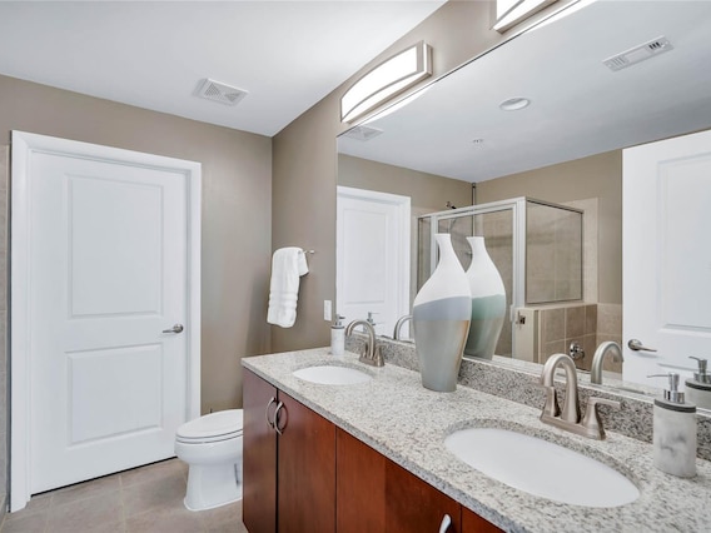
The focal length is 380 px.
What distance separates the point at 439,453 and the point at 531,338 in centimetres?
58

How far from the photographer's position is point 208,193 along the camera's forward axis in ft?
8.54

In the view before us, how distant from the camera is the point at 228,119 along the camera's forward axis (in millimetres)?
2542

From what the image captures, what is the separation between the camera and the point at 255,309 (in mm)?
2802

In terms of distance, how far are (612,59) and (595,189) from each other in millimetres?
347

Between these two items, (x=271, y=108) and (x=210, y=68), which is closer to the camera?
(x=210, y=68)

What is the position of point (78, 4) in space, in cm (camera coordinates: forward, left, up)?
(148, 108, 102)

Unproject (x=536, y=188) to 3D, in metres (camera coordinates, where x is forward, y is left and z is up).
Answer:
(1.25, -0.59, 0.26)

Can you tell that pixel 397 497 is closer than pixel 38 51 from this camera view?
Yes

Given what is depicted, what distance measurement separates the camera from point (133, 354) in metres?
2.39

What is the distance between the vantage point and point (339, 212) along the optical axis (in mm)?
2125

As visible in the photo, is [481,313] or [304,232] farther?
[304,232]

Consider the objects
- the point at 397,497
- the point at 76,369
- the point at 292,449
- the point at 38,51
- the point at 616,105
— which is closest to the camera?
the point at 397,497

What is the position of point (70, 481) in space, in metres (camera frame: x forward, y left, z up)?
(2.20, 1.65, -1.24)

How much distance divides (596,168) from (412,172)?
2.44 feet

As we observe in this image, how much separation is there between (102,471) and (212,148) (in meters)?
2.14

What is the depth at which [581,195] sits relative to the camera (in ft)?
3.69

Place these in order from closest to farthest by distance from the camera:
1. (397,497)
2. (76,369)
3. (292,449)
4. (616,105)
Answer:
(397,497) → (616,105) → (292,449) → (76,369)

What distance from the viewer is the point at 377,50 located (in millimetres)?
1782

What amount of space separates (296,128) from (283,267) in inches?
36.8

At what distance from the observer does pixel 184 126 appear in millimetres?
2516

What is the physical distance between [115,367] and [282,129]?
74.5 inches

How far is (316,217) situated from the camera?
2329 millimetres
